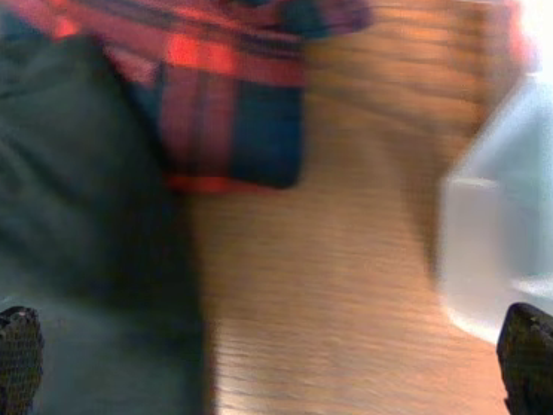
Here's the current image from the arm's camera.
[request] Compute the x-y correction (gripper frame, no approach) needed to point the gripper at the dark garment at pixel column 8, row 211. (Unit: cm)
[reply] Left by 9.2cm, down by 2.2cm
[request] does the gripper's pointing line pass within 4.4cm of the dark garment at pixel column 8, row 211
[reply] No
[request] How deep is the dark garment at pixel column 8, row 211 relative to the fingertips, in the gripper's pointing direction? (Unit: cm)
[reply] 7.9cm
